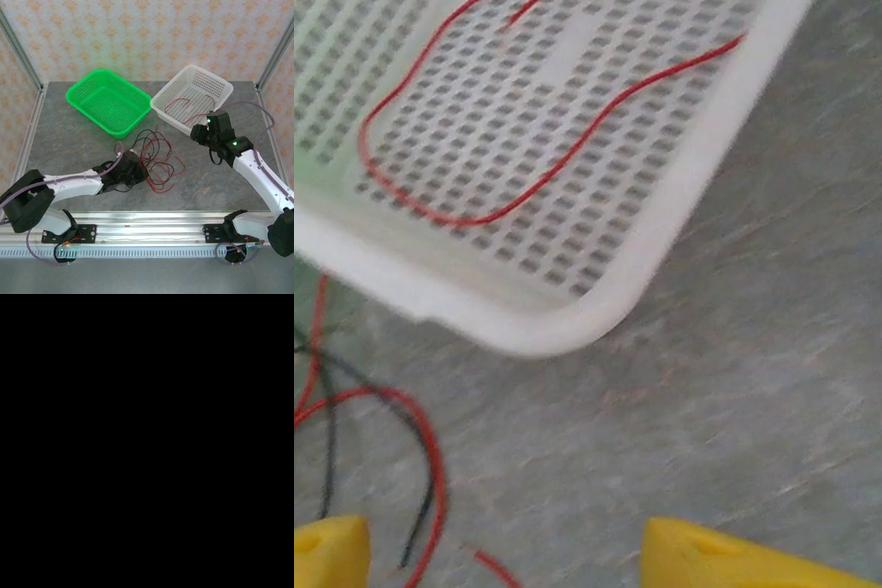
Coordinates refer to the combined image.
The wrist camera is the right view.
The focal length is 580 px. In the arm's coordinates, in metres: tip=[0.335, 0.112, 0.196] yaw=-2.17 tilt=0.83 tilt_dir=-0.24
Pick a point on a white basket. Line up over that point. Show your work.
White basket: at (514, 322)
Where the gripper would land: (655, 524)
Offset right in the picture ≈ -0.025 m
Offset up in the picture ≈ 0.063 m
Picture right, in the arm's axes = (cos(yaw), sin(yaw)) = (cos(-2.17), sin(-2.17)) = (-0.564, -0.826)
Picture up, in the arm's axes = (-sin(yaw), cos(yaw)) = (0.826, -0.564)
Move = offset right * picture right + offset up * picture up = -0.025 * (-0.564, -0.826) + 0.063 * (0.826, -0.564) = (0.066, -0.015) m
New position = tip + move = (0.335, 0.112) + (0.066, -0.015) = (0.401, 0.097) m
Distance to move = sqrt(0.066^2 + (-0.015)^2) = 0.068 m
Lined up to begin with (within 0.02 m)? 0.068 >= 0.02, so no
